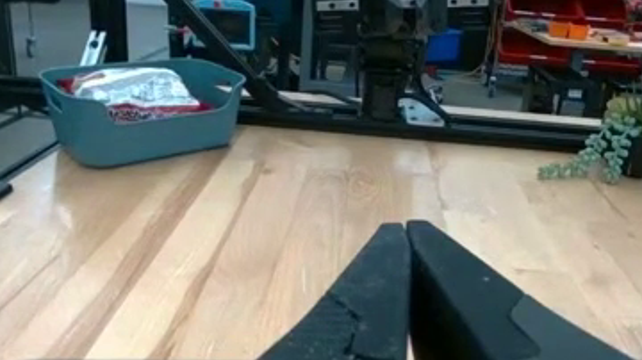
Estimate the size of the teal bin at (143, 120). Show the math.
Actual size ≈ 19.0 cm
Opposite edges: (53, 119), (238, 107)
Apparent size = √((238 − 53)² + (119 − 107)²) = 185 px
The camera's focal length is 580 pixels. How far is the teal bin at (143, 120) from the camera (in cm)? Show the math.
Distance = focal length × actual size ÷ apparent size = 580 × 19.0 ÷ 185 = 59.6 cm
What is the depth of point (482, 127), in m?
0.771
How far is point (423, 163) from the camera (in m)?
0.677
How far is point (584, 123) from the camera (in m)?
0.821
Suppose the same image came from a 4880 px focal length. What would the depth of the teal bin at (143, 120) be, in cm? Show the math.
Distance = focal length × actual size ÷ apparent size = 4880 × 19.0 ÷ 185 = 501.2 cm
